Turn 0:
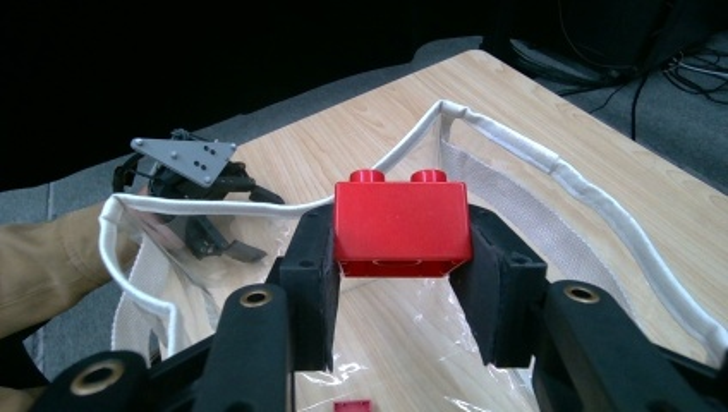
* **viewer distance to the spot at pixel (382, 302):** 14.6 inches
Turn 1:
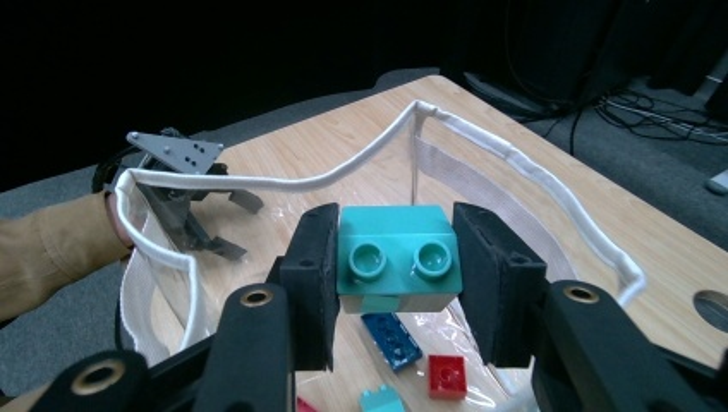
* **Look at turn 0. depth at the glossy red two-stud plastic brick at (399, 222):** 3.6 inches
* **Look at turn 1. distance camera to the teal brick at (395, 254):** 3.7 inches
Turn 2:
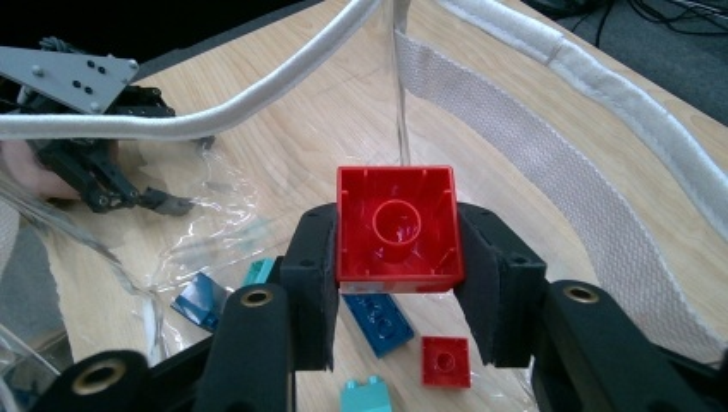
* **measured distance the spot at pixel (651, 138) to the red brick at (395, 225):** 3.4 inches
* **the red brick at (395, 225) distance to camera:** 4.3 inches
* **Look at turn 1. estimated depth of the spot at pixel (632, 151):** 60.7 inches
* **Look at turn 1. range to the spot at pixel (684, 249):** 17.0 inches
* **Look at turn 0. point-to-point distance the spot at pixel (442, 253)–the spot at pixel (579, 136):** 19.2 inches
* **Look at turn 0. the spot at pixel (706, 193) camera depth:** 16.2 inches
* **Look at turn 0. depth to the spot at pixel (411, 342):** 13.6 inches
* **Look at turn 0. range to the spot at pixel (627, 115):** 56.0 inches
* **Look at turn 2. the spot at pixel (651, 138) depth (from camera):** 4.6 inches
